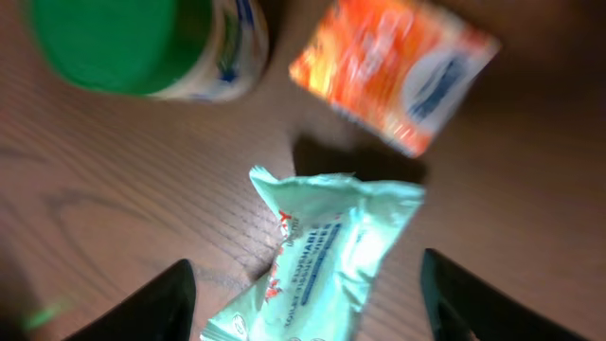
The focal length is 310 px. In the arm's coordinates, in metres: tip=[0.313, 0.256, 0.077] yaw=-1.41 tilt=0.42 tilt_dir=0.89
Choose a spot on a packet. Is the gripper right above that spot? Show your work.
Packet: at (344, 216)
Going straight down, the gripper lands at: (330, 233)
Offset right in the image ≈ 0.005 m
Offset up in the image ≈ 0.006 m
Image right, in the arm's axes = (cos(yaw), sin(yaw)) = (cos(-1.41), sin(-1.41)) = (0.160, -0.987)
Image up, in the arm's axes = (-sin(yaw), cos(yaw)) = (0.987, 0.160)
Move = offset right × image right + offset up × image up = 0.005 × (0.160, -0.987) + 0.006 × (0.987, 0.160) = (0.007, -0.004) m
Target = tip + move = (0.313, 0.256) + (0.007, -0.004) = (0.320, 0.252) m
Distance to move = √(0.007² + (-0.004)²) = 0.008 m
Lined up (within 0.02 m)? 0.008 < 0.02, so yes
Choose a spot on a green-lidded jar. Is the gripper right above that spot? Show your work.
Green-lidded jar: at (163, 48)
Going straight down, the gripper lands at: (330, 233)
Offset right in the image ≈ -0.044 m
Offset up in the image ≈ 0.072 m
Image right, in the arm's axes = (cos(yaw), sin(yaw)) = (cos(-1.41), sin(-1.41)) = (0.160, -0.987)
Image up, in the arm's axes = (-sin(yaw), cos(yaw)) = (0.987, 0.160)
Move = offset right × image right + offset up × image up = -0.044 × (0.160, -0.987) + 0.072 × (0.987, 0.160) = (0.064, 0.055) m
Target = tip + move = (0.313, 0.256) + (0.064, 0.055) = (0.377, 0.311) m
Distance to move = √(0.064² + 0.055²) = 0.084 m
Lined up (within 0.02 m)? 0.084 ≥ 0.02, so no
